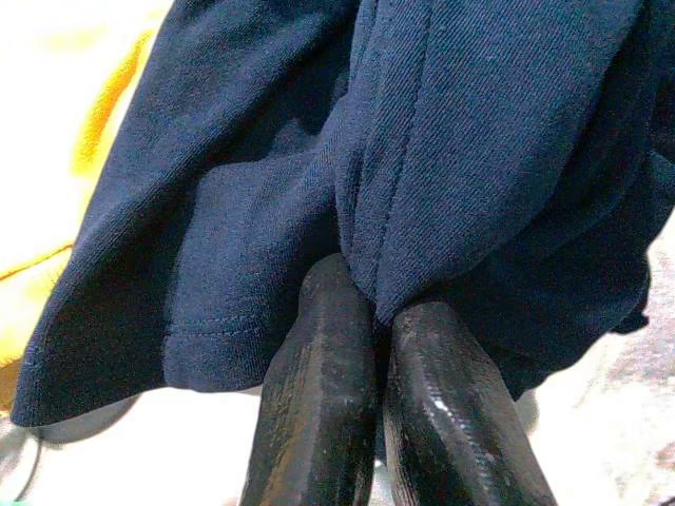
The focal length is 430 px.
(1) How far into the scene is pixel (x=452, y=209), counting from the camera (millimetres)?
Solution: 67 millimeters from the camera.
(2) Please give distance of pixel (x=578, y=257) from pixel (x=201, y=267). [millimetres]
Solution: They're about 89 millimeters apart.
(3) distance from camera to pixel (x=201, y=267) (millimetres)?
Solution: Maybe 98 millimeters.
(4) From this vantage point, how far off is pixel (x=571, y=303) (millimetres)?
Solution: Roughly 102 millimeters from the viewpoint.
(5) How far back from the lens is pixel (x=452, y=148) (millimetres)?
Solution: About 66 millimeters.
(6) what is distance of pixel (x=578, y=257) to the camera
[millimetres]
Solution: It's roughly 102 millimeters from the lens.
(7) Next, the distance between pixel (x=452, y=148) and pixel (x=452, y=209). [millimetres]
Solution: 10 millimeters
